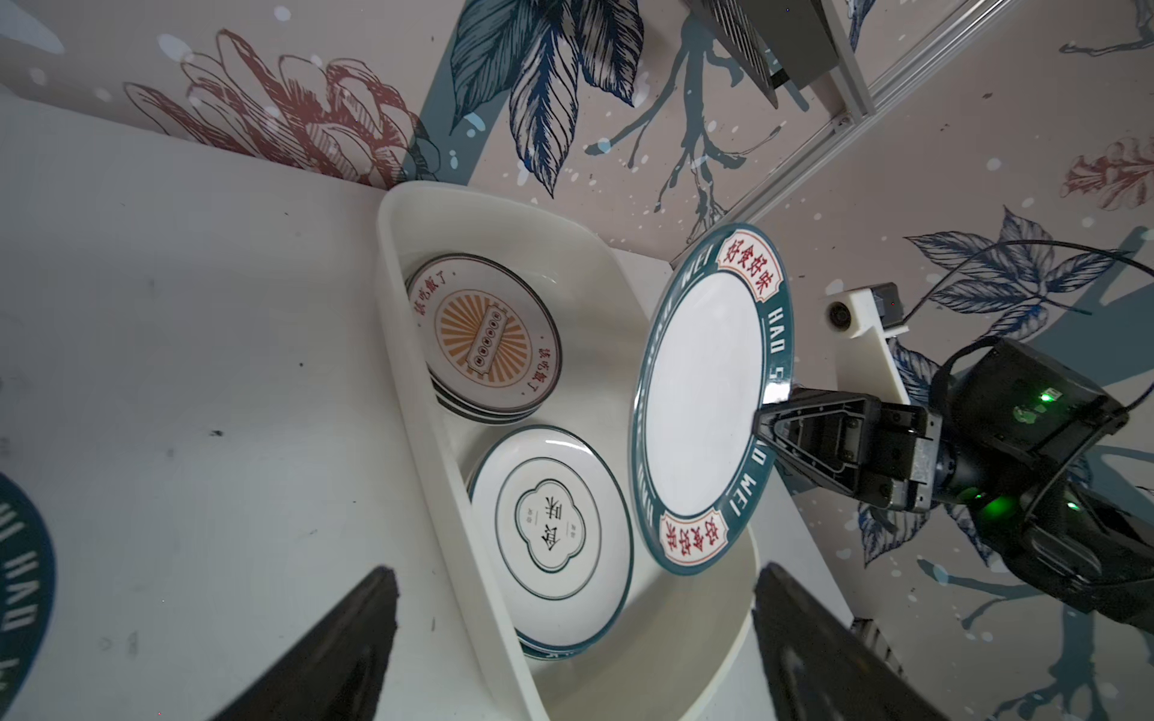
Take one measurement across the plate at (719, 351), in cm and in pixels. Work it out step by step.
Real size ≈ 17.1 cm
Opposite edges: (676, 572), (746, 225)
Apparent size = √((746 − 676)² + (572 − 225)²) = 354 px
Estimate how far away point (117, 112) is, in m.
0.33
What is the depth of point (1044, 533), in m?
0.27
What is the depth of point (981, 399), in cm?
28.5
